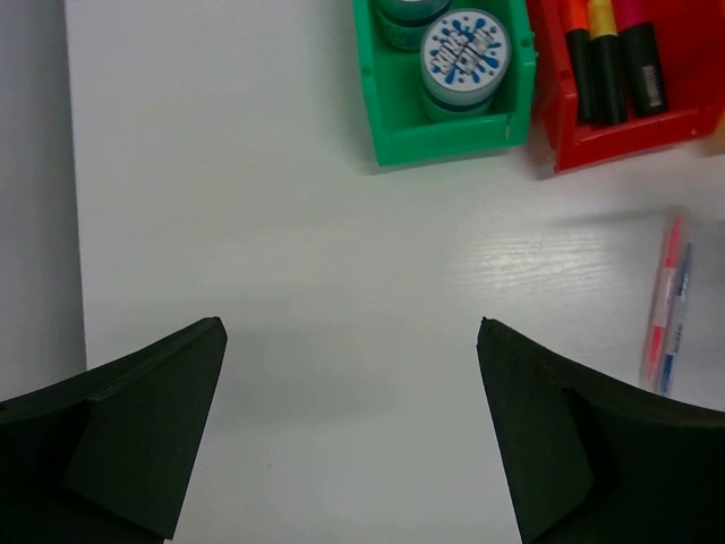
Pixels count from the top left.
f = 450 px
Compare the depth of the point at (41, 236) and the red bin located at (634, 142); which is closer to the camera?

The red bin located at (634, 142)

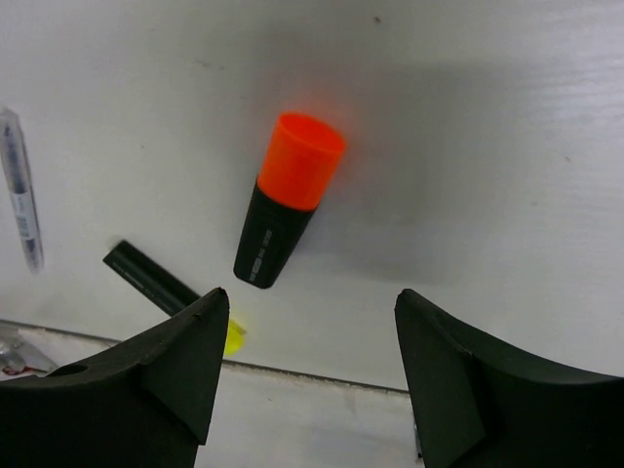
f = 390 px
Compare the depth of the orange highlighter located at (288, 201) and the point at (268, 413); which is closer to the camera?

The orange highlighter located at (288, 201)

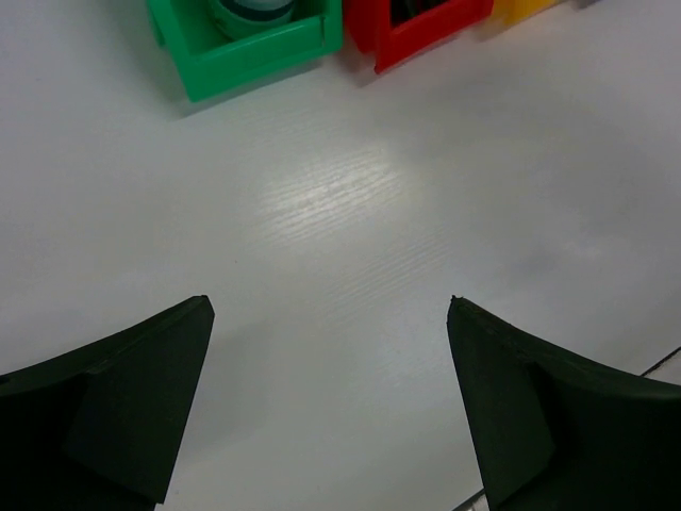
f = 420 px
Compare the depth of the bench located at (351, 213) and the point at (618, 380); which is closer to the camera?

The point at (618, 380)

